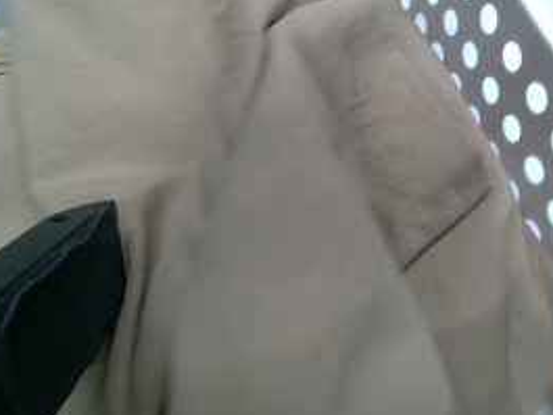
Query: For pixel (188, 1) and pixel (289, 215), which is farther from the camera? Reply in plain English.
Result: I'd go with pixel (188, 1).
Query: Which is closer: pixel (297, 132), pixel (40, 236)? Reply in plain English.
Result: Pixel (40, 236), it seems.
Query: Please compare pixel (159, 228) and pixel (63, 311) and say which is nearer to the camera. Reply in plain English.
Result: Pretty sure it's pixel (63, 311).
Query: Looking at this photo, what's the depth of pixel (51, 247)? Reply in plain English.
Result: About 7.7 centimeters.
Query: distance pixel (289, 215) and pixel (188, 1)
Reply in plain English.
Result: It's about 9.0 centimeters.
